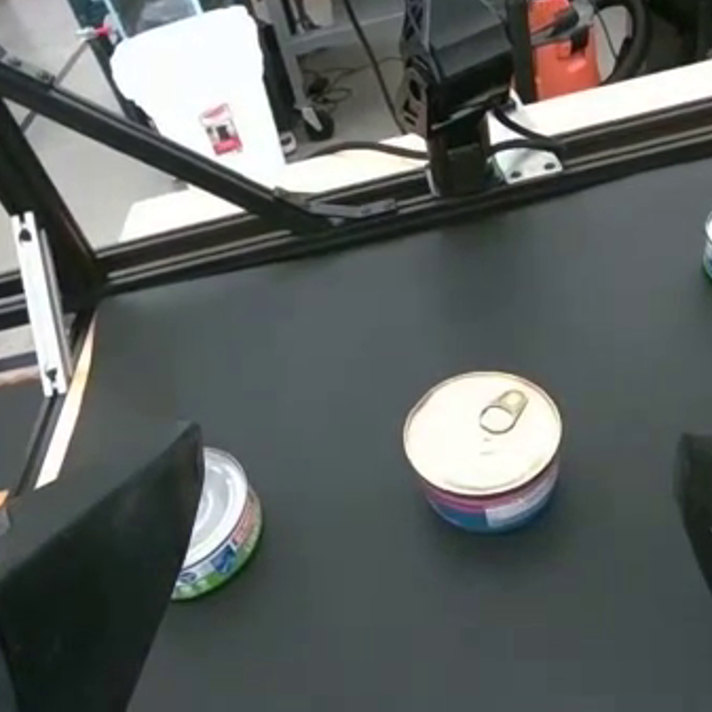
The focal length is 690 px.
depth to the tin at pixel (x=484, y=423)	38 cm
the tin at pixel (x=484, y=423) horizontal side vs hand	right
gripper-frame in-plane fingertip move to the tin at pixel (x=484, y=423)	5 cm right, then 12 cm down
